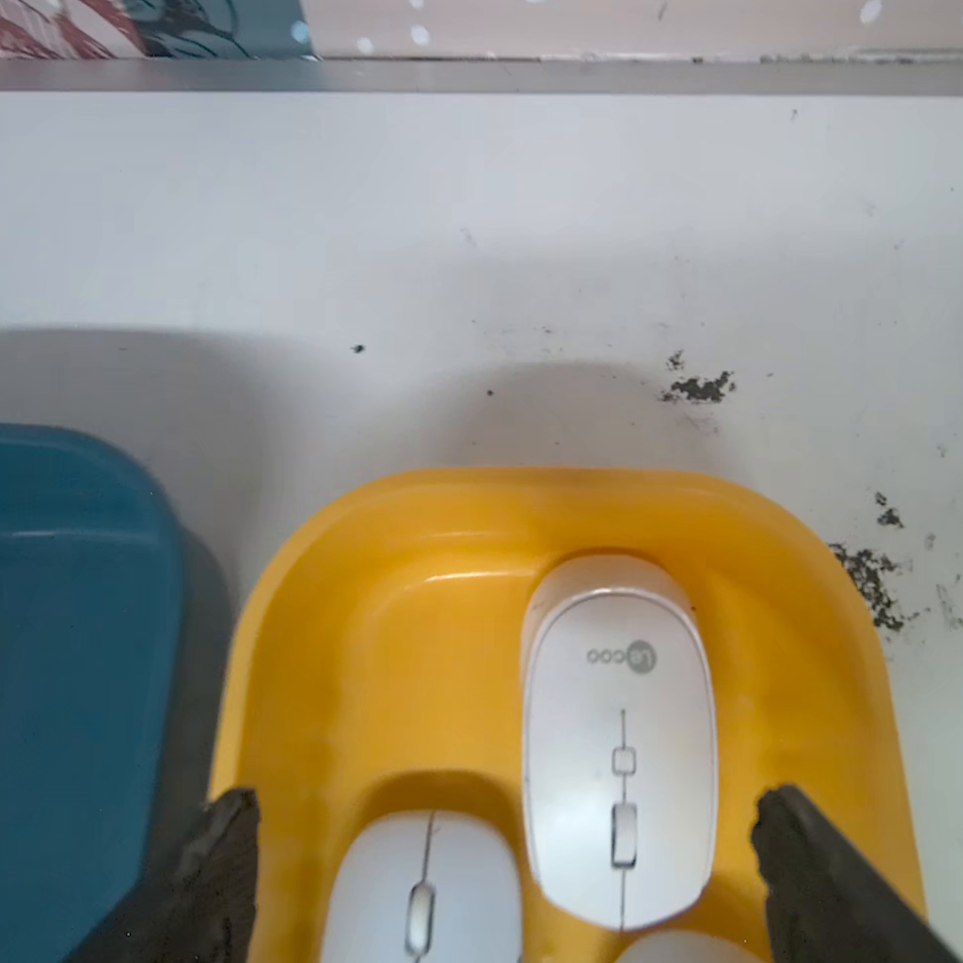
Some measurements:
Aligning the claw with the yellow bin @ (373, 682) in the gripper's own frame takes 4.7 centimeters to the left and 7.9 centimeters down.
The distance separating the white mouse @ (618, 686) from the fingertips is 10.7 centimeters.
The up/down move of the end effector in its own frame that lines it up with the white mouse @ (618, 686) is 6.0 centimeters down.
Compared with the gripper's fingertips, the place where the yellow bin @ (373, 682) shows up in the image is higher.
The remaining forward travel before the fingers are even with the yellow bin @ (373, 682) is 10.3 centimeters.
